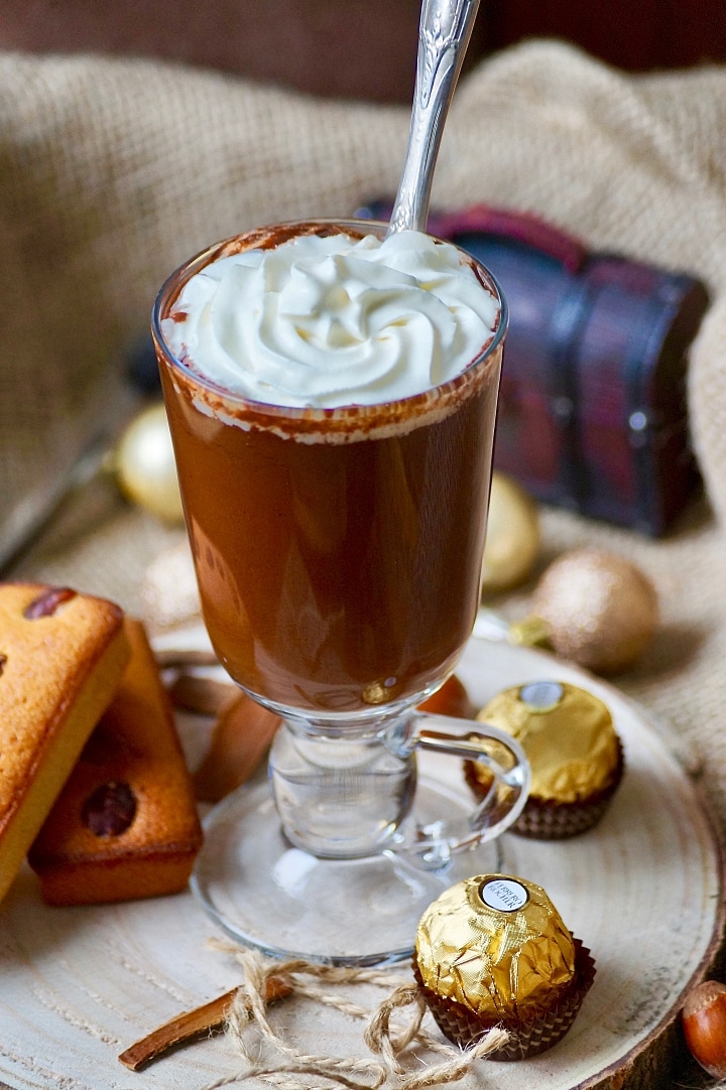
Operator: The hot chocolate drink: less than 50 cm from camera? (yes/no)
Robot: yes
Operator: What distance separates the golden brown cake slice near (122, 801) from the camera?
Robot: 41.5 cm
Operator: Looking at this photo, what's the depth of the spot at (25, 732)?
Robot: 39.9 cm
